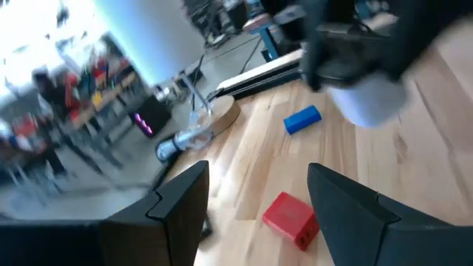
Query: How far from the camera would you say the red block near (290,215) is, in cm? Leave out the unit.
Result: 27.6
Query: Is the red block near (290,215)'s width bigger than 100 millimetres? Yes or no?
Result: No
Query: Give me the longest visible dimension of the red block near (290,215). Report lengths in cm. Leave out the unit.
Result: 6.0
